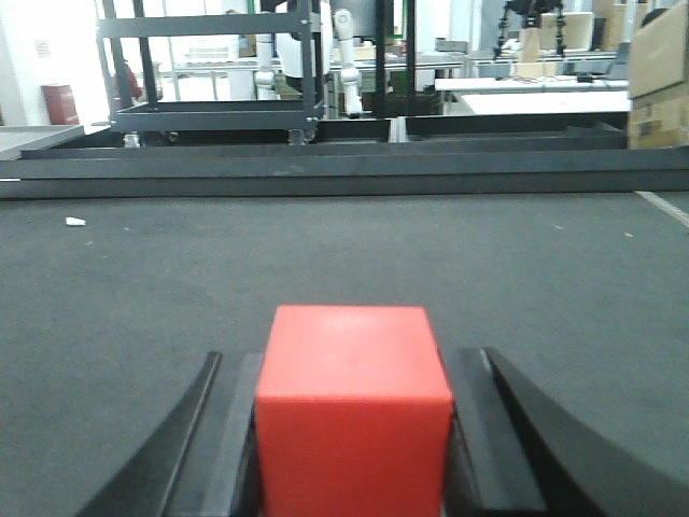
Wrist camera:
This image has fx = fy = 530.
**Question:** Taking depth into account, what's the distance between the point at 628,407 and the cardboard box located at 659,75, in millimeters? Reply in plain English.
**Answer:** Measured in 3D, the distance from the point at 628,407 to the cardboard box located at 659,75 is 772 mm.

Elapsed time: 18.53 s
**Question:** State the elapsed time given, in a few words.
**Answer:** 18.53 s

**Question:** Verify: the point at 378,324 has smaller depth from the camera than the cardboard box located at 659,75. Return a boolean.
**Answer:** true

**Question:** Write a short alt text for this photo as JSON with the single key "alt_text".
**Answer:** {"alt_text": "A gripper holding a red box-shaped object over a dark grey surface, with a workshop in the background"}

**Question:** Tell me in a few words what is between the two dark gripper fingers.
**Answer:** A red box-shaped object

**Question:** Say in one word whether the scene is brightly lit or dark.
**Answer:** Bright

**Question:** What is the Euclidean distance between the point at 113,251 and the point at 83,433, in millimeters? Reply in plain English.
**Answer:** Taking depth into account, the point at 113,251 and the point at 83,433 are 408 mm apart.

